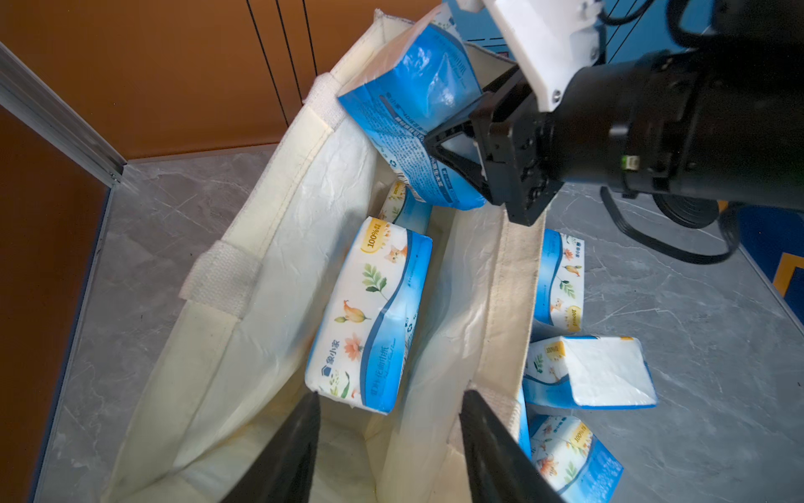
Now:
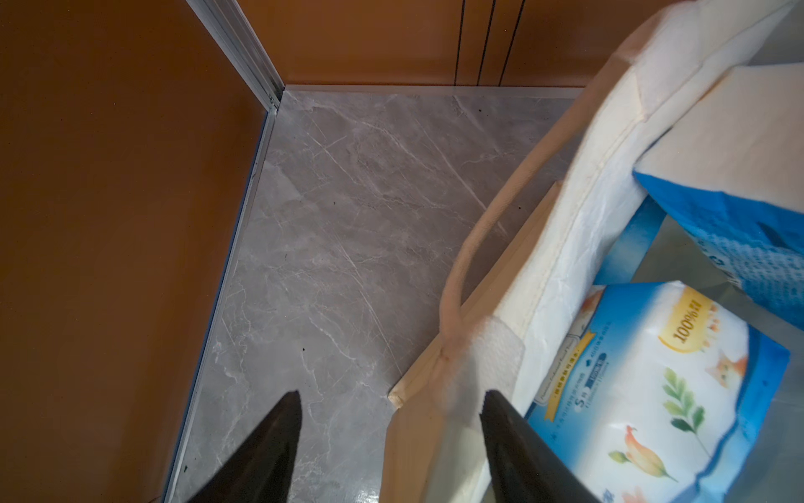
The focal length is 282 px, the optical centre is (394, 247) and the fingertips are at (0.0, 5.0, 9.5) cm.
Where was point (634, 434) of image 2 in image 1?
[347, 303]
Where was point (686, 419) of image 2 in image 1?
[376, 286]
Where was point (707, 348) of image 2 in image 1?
[384, 246]
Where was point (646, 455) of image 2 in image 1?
[355, 312]
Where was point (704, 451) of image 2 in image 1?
[384, 298]
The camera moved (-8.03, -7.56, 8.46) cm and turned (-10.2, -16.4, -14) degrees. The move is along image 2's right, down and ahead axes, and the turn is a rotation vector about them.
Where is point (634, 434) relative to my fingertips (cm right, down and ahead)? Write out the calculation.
Match in image 1: (347, 303)
Lens distortion: small
Corrected for the turn = (347, 303) rotated by (10.2, 16.4, 14) degrees = (422, 249)
Parallax in x = 422 - 634 = -212 px
Pixels from centre = 422 - 394 = 28 px
Depth = (focal length × move right - pixels from centre × move ahead) / parallax = (282 × (-8.03) - 28 × 8.46) / (-212) = (-2264.46 - 236.88) / (-212) = -2501.34 / (-212) = 11.8 cm
Right of the camera ≈ 10.1 cm
Down from the camera ≈ 7.3 cm
From the fingertips = (right, down, depth) - fingertips = (10.1, 7.3, 11.8) - (0.0, 5.0, 9.5) = (10.1, 2.3, 2.3) cm
Between the fingers? no
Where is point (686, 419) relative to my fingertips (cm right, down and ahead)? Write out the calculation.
Match in image 1: (376, 286)
Lens distortion: small
Corrected for the turn = (376, 286) rotated by (10.2, 16.4, 14) degrees = (454, 240)
Parallax in x = 454 - 686 = -232 px
Pixels from centre = 454 - 394 = 60 px
Depth = (focal length × move right - pixels from centre × move ahead) / parallax = (282 × (-8.03) - 60 × 8.46) / (-232) = (-2264.46 - 507.6) / (-232) = -2772.06 / (-232) = 11.9 cm
Right of the camera ≈ 12.4 cm
Down from the camera ≈ 6.8 cm
From the fingertips = (right, down, depth) - fingertips = (12.4, 6.8, 11.9) - (0.0, 5.0, 9.5) = (12.4, 1.8, 2.4) cm
Between the fingers? no
